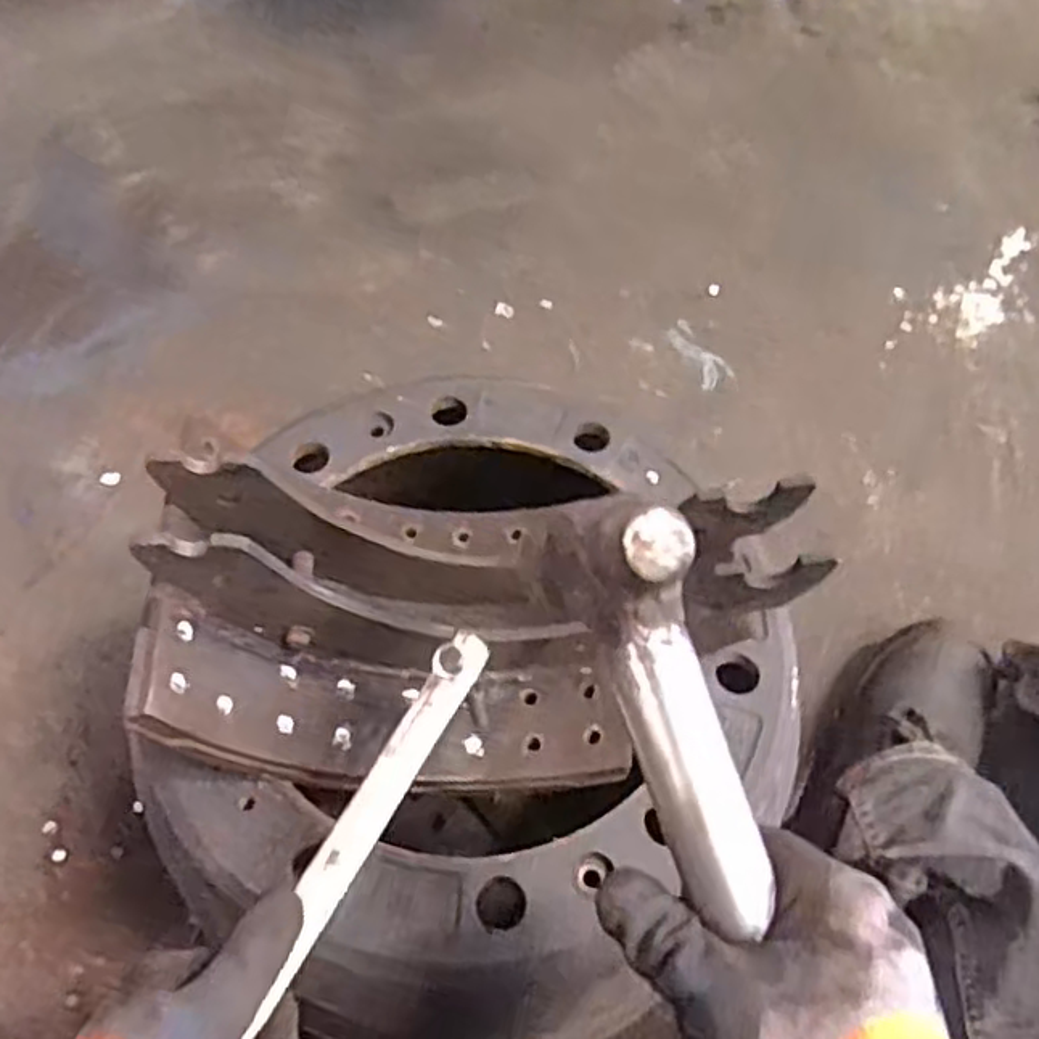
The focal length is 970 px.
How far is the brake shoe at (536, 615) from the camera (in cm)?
55.5
